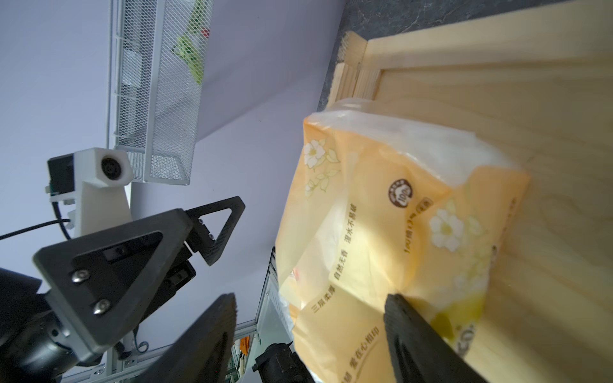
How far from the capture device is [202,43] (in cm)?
30.2

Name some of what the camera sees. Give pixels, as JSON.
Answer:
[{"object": "tissue package", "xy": [382, 216]}]

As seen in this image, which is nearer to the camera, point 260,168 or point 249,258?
point 260,168

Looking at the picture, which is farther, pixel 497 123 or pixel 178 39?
pixel 178 39

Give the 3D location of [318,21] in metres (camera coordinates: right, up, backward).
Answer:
(0.027, 0.359, -0.500)

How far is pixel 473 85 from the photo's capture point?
9.9 centimetres

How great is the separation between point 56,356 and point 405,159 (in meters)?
0.208

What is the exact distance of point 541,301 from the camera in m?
0.078

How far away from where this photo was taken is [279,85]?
0.514m

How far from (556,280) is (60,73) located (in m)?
0.580

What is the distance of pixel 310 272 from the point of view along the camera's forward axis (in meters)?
0.110

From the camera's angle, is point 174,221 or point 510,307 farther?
point 174,221

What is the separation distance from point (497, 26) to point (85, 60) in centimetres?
52.5

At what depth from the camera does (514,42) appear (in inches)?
3.41

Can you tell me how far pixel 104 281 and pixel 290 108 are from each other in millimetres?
490

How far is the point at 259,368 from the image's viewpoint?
1.337ft

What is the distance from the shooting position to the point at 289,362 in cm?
43.4

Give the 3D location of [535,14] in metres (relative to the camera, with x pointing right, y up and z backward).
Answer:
(0.089, 0.063, -0.084)
